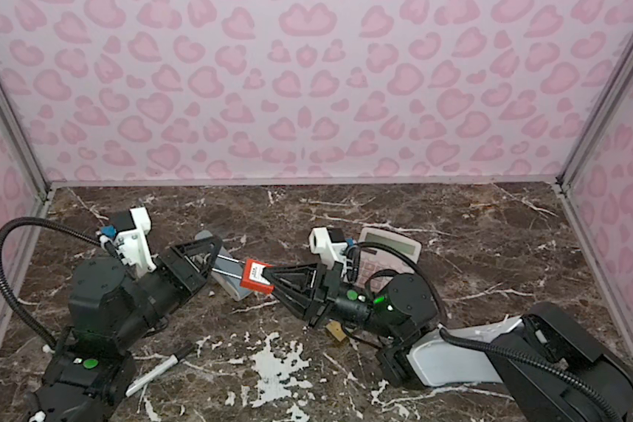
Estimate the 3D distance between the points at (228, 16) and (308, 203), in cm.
41.8
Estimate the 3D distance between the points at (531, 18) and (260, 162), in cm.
59.2
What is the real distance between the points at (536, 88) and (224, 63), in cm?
61.5
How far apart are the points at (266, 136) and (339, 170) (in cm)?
19.3
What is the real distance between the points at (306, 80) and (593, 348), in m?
0.718
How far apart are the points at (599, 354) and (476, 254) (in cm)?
58.1
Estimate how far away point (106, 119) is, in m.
1.140
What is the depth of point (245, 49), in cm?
102.4
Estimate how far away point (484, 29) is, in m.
1.002
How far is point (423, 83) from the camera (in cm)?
108.3
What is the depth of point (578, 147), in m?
1.184
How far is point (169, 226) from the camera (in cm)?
115.6
